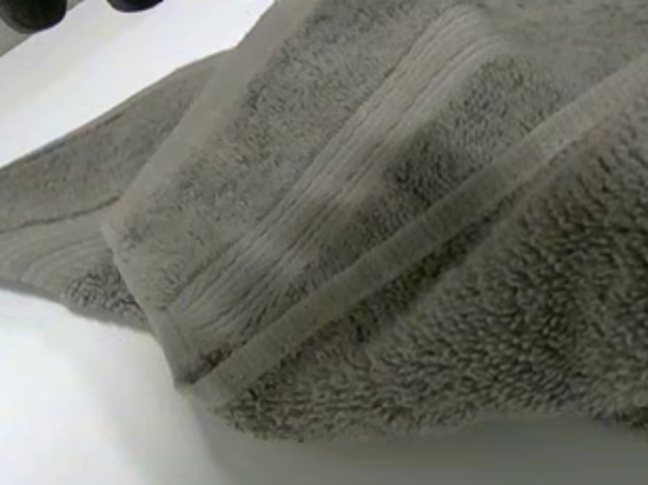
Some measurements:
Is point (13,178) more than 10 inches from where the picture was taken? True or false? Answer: true
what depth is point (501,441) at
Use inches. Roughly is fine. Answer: 11
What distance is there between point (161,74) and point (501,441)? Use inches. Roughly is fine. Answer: 14
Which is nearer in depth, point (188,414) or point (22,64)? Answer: point (188,414)
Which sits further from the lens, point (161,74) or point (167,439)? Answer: point (161,74)
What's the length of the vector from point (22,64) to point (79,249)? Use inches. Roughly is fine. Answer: 11
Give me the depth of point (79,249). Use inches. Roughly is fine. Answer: 17
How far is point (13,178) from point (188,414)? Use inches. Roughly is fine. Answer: 8
